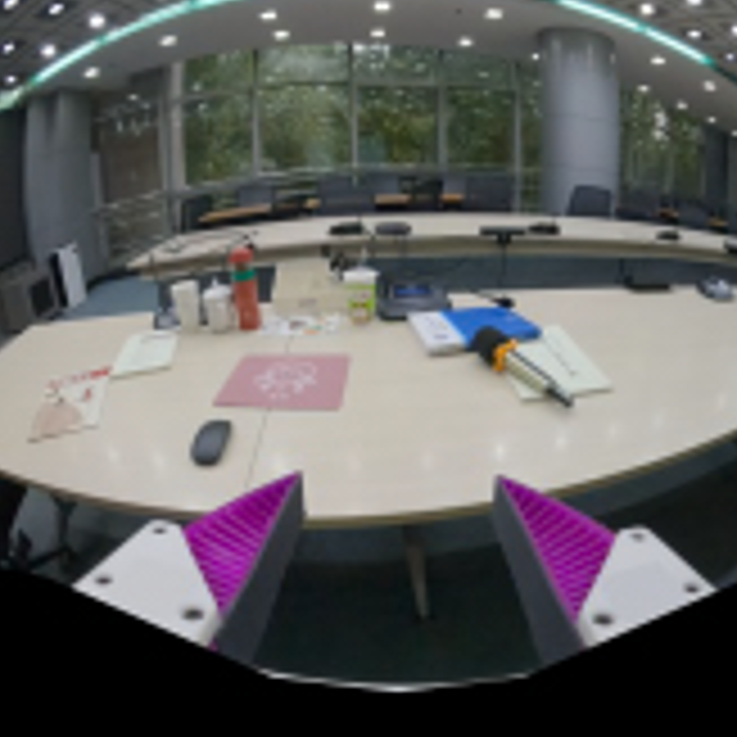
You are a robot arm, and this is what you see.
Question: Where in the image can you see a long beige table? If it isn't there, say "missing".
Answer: [436, 427]

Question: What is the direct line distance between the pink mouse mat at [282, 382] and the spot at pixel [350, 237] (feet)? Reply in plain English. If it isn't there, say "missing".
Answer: That's roughly 4.9 feet.

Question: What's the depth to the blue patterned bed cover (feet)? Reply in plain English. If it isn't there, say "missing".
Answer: missing

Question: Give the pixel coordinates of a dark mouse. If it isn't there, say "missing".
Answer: [210, 440]

